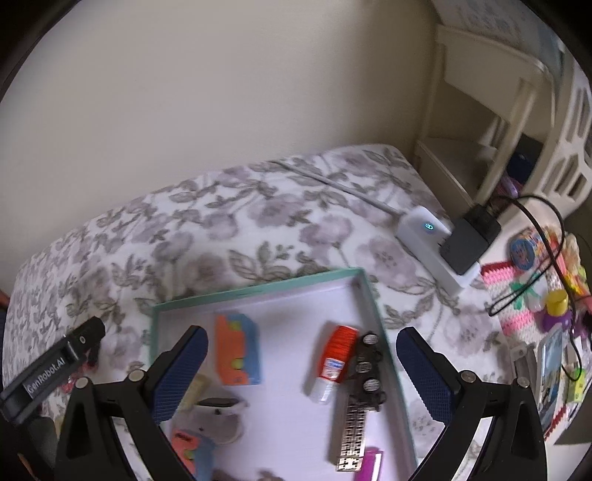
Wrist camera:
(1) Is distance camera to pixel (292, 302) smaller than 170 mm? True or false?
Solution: False
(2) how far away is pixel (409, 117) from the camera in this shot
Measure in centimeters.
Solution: Depth: 36.1 cm.
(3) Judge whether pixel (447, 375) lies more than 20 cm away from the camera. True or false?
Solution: False
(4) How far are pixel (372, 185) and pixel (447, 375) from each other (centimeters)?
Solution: My estimate is 31.3 cm.
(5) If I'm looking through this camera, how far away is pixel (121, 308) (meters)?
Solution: It's about 0.242 m away.
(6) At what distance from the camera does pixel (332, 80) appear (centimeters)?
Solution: Somewhere near 29.1 cm.
